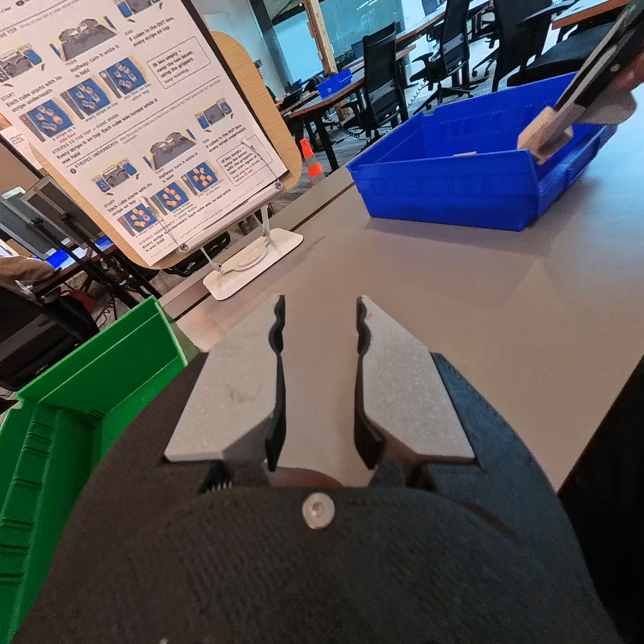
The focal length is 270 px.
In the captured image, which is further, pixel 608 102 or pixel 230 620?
pixel 608 102

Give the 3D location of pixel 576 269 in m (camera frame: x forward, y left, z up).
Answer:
(0.272, -0.256, 0.053)

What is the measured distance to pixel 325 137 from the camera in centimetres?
287.4

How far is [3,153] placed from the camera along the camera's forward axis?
3.67 meters

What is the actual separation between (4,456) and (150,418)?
376 millimetres

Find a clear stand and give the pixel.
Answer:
(228, 224)

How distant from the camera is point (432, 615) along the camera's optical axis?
0.04m

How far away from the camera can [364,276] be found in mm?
404

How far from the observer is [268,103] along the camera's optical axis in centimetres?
45.2

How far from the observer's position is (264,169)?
18.29 inches

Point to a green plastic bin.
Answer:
[87, 376]

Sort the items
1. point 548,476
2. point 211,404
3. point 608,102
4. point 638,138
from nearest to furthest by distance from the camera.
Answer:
point 211,404
point 548,476
point 608,102
point 638,138

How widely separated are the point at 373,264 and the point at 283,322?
0.32m

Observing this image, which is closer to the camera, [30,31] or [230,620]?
[230,620]

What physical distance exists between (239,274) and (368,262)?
0.29m

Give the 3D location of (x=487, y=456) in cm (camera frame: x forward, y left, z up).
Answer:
(6.3, -3.8, -3.1)

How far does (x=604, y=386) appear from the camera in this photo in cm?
19.7

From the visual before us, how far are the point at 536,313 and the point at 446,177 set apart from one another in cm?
20.4

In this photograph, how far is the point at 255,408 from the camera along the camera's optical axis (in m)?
0.07
